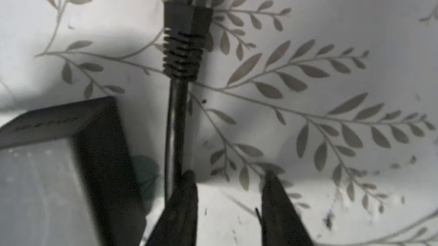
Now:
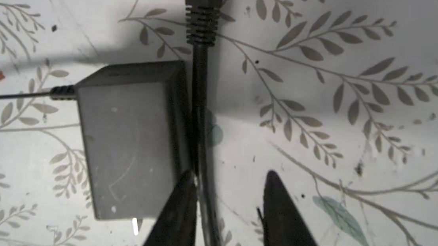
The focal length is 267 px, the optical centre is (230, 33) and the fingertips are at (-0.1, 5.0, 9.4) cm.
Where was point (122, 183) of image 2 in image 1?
out of view
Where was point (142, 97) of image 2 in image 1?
[45, 160]
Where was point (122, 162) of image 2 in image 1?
[32, 239]
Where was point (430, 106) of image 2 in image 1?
[410, 147]
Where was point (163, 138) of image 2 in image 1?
[79, 204]
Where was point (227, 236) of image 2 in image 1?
out of view
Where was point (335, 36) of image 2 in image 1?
[297, 69]
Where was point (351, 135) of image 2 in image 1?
[319, 182]
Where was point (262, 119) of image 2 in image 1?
[214, 167]
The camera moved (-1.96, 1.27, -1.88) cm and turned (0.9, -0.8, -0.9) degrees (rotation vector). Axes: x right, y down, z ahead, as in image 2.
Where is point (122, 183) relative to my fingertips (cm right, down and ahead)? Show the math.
Same point in image 1: out of view, so can't triangulate
Depth by eye ≈ 9.5 cm
Right of the camera ≈ -3.8 cm
Down from the camera ≈ 5.0 cm
Offset = (right, down, depth) − fingertips = (-3.8, 5.0, 9.5) − (-0.1, 5.0, 9.4) = (-3.7, 0.0, 0.1) cm
Would closing now pinch that exact spot? maybe
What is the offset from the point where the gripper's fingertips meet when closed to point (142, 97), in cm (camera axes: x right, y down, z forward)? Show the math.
Same point in image 1: (45, 160)
Lens distortion: small
Without the rotation = (45, 160) rotated by (-0.9, 0.8, 0.9) degrees = (47, 161)
Shift in x = 47 − 142 = -95 px
Pixels from centre = 47 − 230 = -183 px
Depth = (focal length × move right − pixels from centre × move ahead) ÷ shift = (267 × (-1.96) − (-183) × (-1.88)) ÷ (-95) = (-523.32 − 344.04) ÷ (-95) = -867.36 ÷ (-95) = 9.1 cm
Right of the camera ≈ -3.0 cm
Down from the camera ≈ 2.0 cm
Offset = (right, down, depth) − fingertips = (-3.0, 2.0, 9.1) − (-0.1, 5.0, 9.4) = (-2.9, -3.0, -0.3) cm
Would closing now pinch that exact spot? no
